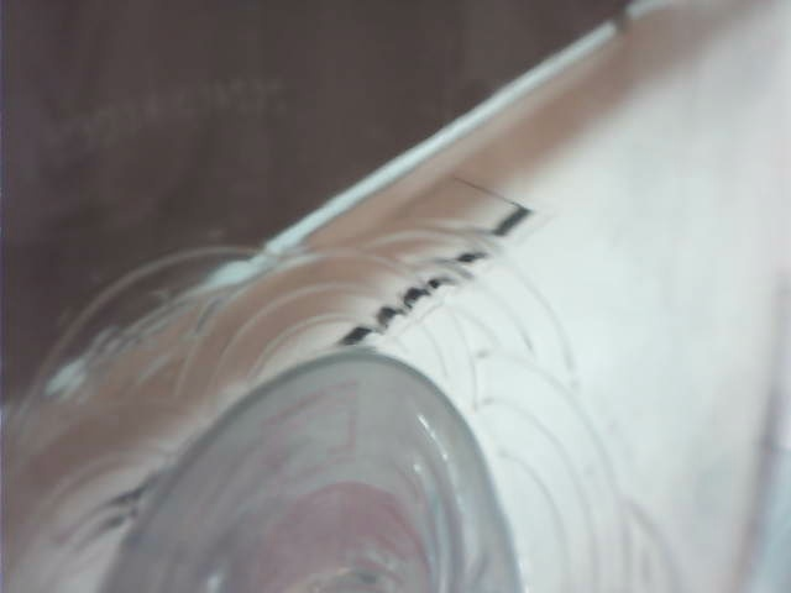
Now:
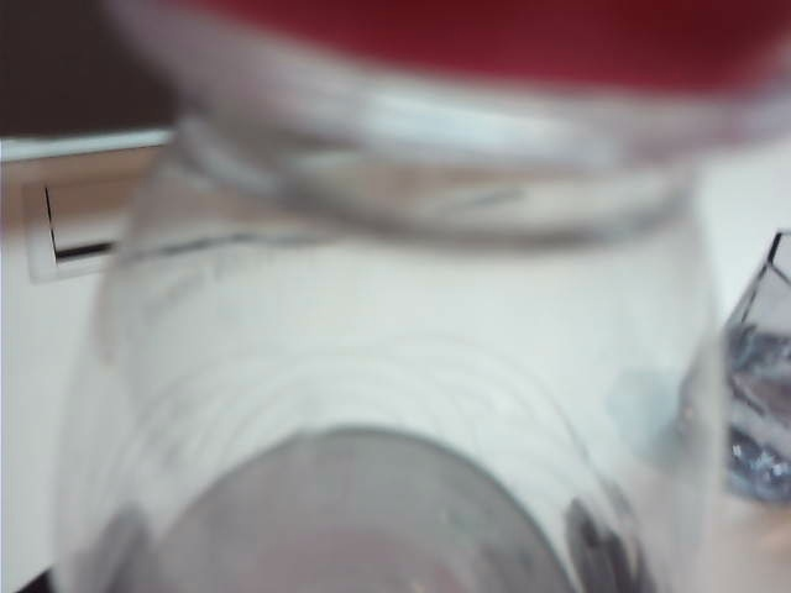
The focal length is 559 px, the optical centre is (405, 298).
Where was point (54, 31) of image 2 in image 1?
out of view
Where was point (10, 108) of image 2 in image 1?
out of view
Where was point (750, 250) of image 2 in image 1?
out of view
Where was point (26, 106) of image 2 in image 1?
out of view
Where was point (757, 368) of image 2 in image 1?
out of view
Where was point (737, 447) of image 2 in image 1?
out of view
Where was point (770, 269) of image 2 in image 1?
out of view
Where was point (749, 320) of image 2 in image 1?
out of view
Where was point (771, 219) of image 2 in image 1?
out of view
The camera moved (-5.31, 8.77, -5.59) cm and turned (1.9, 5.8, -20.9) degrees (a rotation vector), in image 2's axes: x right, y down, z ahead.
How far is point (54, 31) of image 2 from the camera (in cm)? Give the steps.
In image 1: out of view, so can't triangulate
Depth ≈ 36.6 cm
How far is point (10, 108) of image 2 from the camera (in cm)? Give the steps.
In image 1: out of view, so can't triangulate
Depth ≈ 38.3 cm
